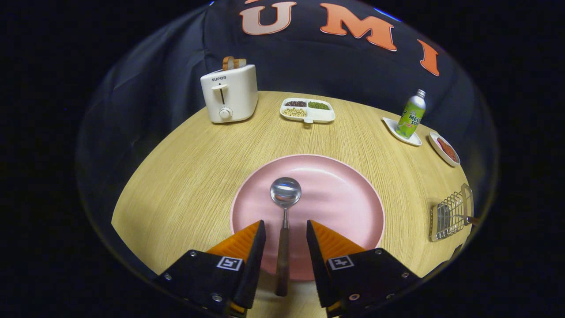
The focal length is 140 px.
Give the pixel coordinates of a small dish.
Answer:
(444, 149)

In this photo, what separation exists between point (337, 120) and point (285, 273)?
1.424ft

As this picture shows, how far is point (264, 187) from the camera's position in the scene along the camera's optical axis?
212mm

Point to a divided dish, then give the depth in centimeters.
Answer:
[307, 110], 39.5 centimeters

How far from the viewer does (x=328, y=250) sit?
8.3cm

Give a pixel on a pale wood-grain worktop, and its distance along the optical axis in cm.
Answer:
(198, 176), 23.4 cm

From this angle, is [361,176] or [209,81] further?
[209,81]

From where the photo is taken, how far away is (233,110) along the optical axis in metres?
0.330

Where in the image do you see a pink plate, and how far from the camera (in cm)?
(335, 198), 20.5 cm

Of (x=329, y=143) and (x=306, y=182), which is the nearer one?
(x=306, y=182)

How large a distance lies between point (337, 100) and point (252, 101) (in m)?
0.388

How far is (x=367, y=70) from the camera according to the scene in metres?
0.458

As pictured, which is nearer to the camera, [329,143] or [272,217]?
[272,217]

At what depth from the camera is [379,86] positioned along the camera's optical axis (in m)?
0.497

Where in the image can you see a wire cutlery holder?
(450,214)

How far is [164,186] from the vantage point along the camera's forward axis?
0.208 metres

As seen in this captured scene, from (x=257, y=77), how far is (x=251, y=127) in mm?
534

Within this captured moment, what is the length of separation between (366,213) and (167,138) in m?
0.545

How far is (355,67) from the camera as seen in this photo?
18.38 inches

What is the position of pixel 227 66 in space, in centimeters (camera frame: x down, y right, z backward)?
(-32.4, -17.1, -29.4)

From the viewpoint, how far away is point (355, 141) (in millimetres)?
326

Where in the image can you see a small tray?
[415,141]

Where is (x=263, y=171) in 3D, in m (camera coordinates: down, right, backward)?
(0.011, -0.035, -0.214)
